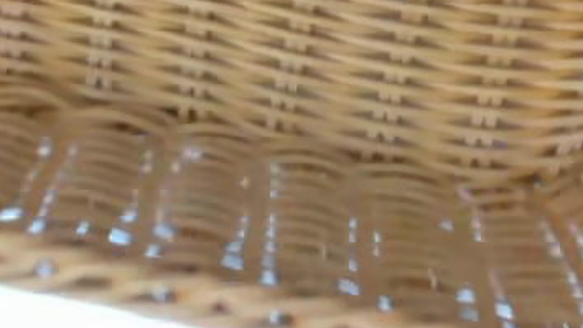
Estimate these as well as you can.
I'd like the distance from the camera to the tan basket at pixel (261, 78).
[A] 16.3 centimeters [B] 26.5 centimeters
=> B
